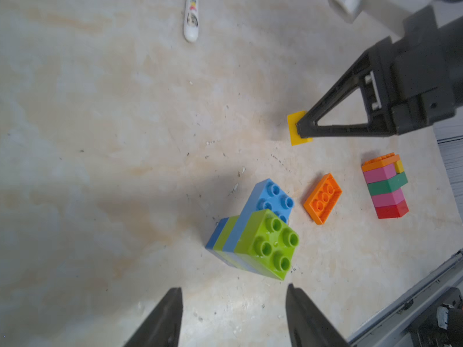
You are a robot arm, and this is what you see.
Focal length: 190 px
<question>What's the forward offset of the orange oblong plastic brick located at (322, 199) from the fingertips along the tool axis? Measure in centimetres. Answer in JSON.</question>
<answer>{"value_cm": 15.0}</answer>
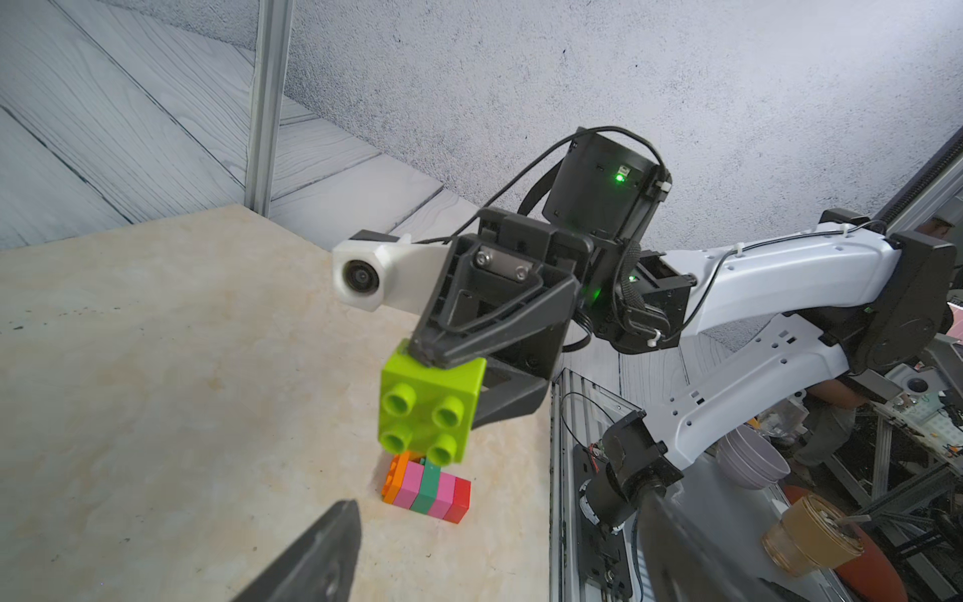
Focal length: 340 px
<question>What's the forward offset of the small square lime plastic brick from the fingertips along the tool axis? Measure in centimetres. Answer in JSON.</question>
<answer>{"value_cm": 2.4}</answer>
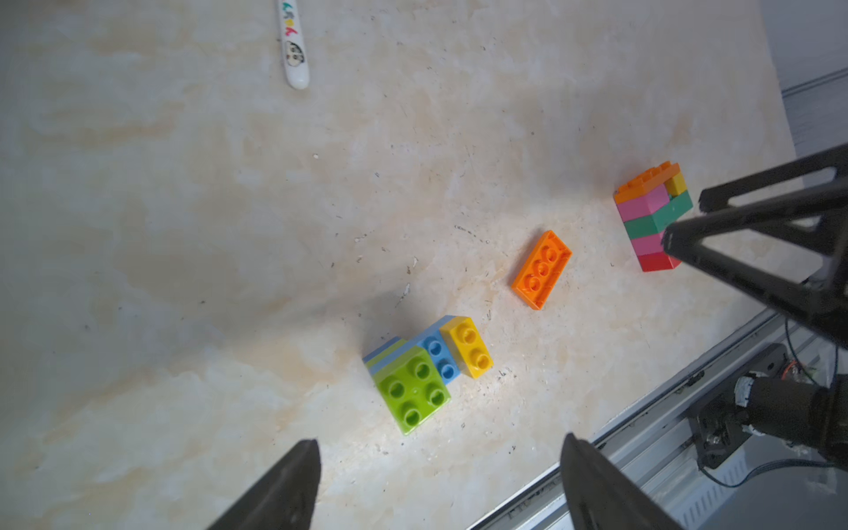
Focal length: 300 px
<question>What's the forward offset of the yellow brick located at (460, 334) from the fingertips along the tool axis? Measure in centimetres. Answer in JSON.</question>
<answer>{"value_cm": 7.4}</answer>
